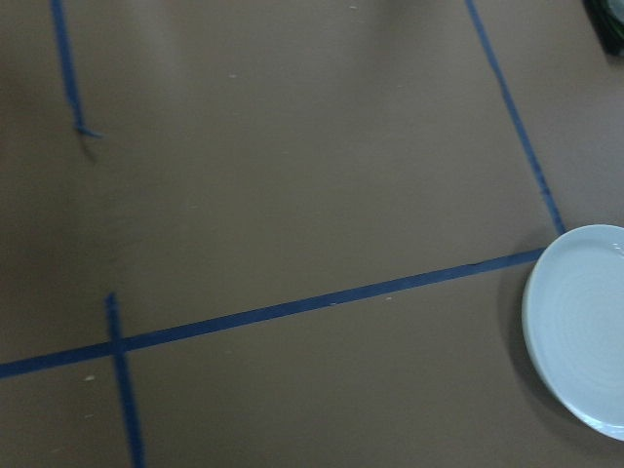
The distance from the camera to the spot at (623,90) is 47.7 cm.
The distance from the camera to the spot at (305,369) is 33.8 cm.
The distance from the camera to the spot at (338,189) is 38.5 cm.
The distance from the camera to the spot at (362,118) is 41.0 cm.
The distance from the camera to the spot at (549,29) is 48.5 cm.
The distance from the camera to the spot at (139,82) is 38.0 cm.
